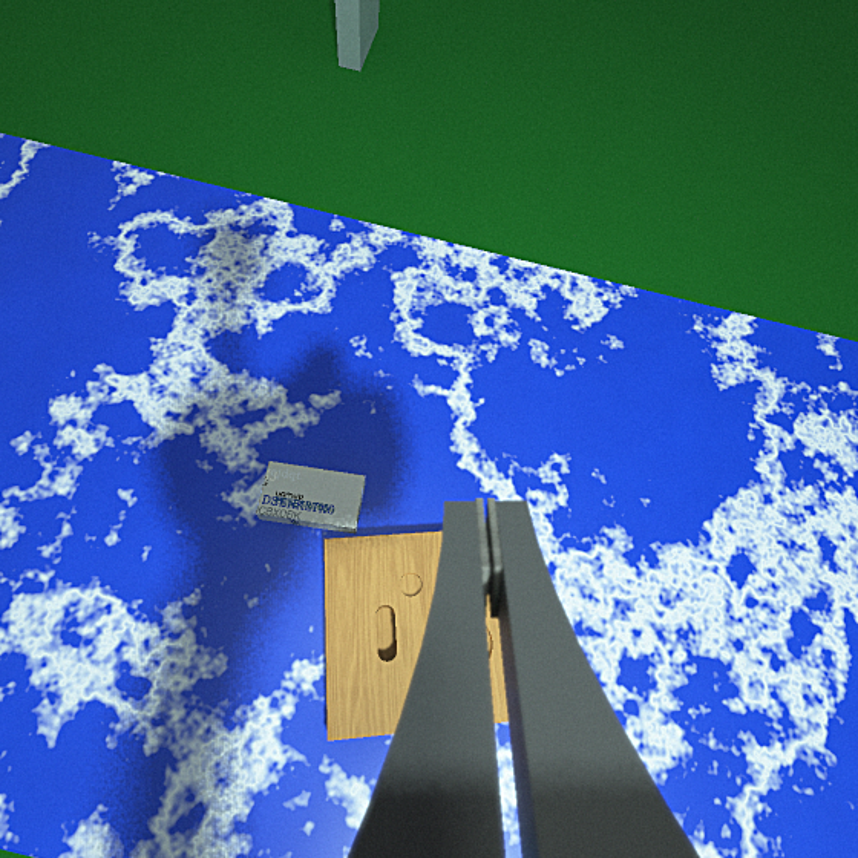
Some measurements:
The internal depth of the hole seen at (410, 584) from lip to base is 3 mm.
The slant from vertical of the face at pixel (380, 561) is 90°.
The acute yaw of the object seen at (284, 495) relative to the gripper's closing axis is 8°.
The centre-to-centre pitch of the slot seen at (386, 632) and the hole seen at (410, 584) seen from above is 38 mm.
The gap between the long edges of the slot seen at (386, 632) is 14 mm.
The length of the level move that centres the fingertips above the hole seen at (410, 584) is 26 mm.
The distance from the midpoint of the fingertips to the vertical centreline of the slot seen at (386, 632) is 17 mm.
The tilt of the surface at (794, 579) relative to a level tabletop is 0°.
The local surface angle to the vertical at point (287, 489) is 90°.
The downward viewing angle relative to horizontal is 67°.
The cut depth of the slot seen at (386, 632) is 18 mm.
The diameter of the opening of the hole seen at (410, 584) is 17 mm.
